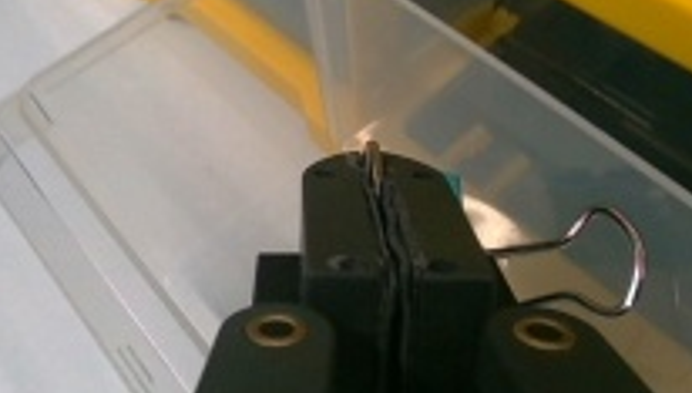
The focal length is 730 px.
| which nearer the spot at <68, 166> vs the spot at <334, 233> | spot at <334, 233> |
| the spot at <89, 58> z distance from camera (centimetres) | 13.3 |
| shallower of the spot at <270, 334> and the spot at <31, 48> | spot at <270, 334> |
